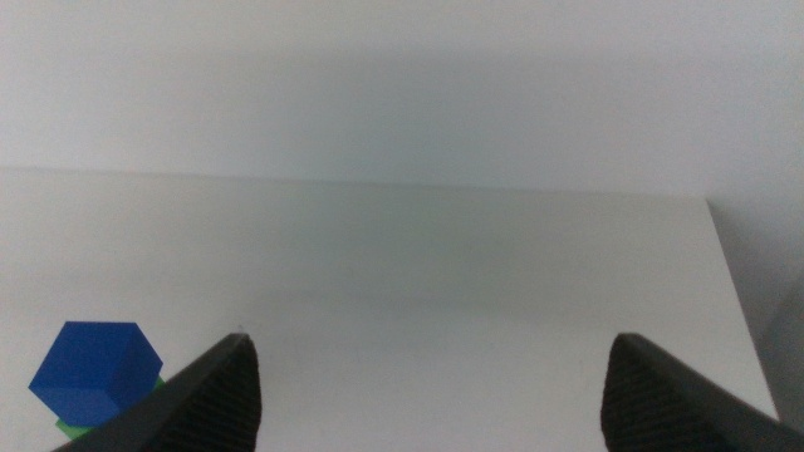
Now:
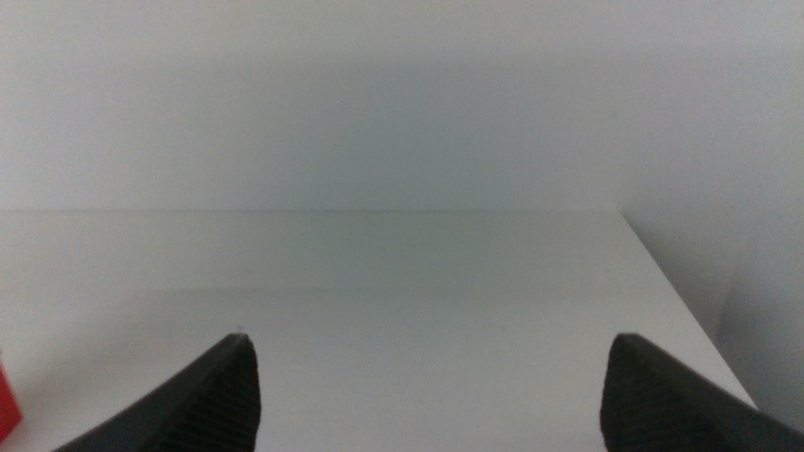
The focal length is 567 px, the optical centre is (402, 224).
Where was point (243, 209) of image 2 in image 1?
[339, 186]
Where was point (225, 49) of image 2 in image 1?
[321, 50]
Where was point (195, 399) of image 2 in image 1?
on the gripper
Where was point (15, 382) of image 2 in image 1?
hidden
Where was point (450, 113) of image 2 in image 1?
[548, 112]
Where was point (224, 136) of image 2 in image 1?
[321, 126]
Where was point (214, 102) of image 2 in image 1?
[311, 97]
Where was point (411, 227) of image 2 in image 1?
[501, 222]
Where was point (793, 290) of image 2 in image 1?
out of view
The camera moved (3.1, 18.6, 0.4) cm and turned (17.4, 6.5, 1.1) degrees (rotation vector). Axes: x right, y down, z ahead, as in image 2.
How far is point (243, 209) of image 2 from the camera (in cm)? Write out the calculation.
Match in image 1: (339, 186)
Lens distortion: small
Corrected for the turn = (339, 186) rotated by (-17.4, -6.5, -1.1) degrees = (271, 364)
Parallax in y = 364 - 209 = 155 px
Pixels from centre = 364 - 224 = 140 px
Depth = (focal length × move down - pixels from centre × move ahead) / parallax = (567 × 18.6 - 140 × 0.4) / 155 = (10546.2 - 56) / 155 = 10490.2 / 155 = 67.7 cm
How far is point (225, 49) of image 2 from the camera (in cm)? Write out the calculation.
Match in image 1: (321, 50)
Lens distortion: small
Corrected for the turn = (321, 50) rotated by (-17.4, -6.5, -1.1) degrees = (257, 228)
Parallax in y = 228 - 49 = 179 px
Pixels from centre = 228 - 224 = 4 px
Depth = (focal length × move down - pixels from centre × move ahead) / parallax = (567 × 18.6 - 4 × 0.4) / 179 = (10546.2 - 1.6) / 179 = 10544.6 / 179 = 58.9 cm
